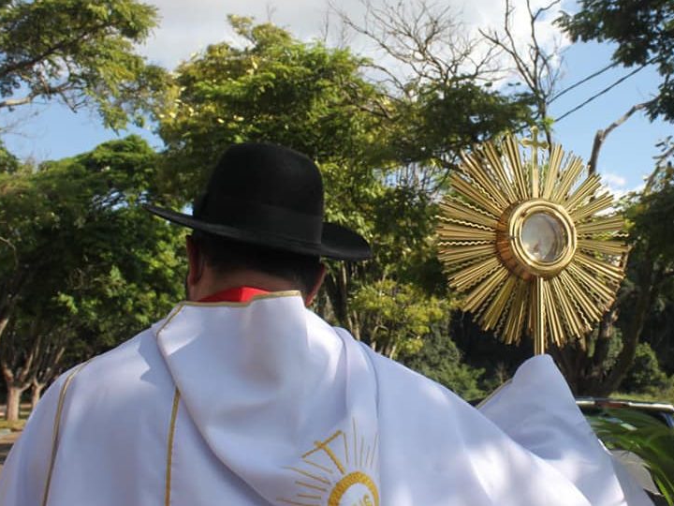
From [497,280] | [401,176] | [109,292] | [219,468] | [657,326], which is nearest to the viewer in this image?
[219,468]

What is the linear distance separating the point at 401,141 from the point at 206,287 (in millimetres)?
12267

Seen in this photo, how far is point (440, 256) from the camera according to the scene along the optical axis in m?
2.86

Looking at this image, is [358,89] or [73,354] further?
[73,354]

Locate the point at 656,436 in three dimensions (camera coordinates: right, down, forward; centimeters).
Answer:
(82, 47, 240)

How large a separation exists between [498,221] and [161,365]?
4.33 ft

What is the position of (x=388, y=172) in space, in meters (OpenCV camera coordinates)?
(0.85, -1.31, 15.40)

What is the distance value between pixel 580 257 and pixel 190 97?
17641mm

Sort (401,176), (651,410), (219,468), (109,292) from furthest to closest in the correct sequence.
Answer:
(109,292), (401,176), (651,410), (219,468)

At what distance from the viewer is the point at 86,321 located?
2648 cm

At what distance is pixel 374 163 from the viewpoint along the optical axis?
548 inches

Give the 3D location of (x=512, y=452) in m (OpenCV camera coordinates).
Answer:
(0.34, 0.38, 1.81)

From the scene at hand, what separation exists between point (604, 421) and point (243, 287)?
1.17 m

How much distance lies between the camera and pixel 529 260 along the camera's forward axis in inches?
105

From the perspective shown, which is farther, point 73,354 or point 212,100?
point 73,354

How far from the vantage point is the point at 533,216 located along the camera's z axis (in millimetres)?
2728

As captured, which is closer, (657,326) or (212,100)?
(212,100)

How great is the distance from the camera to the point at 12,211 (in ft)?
62.5

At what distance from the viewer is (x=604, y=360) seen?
1526 centimetres

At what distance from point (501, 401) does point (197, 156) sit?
1522 centimetres

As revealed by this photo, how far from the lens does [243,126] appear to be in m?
16.2

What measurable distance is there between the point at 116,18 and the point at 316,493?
15727 mm

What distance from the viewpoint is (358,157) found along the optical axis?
15934mm
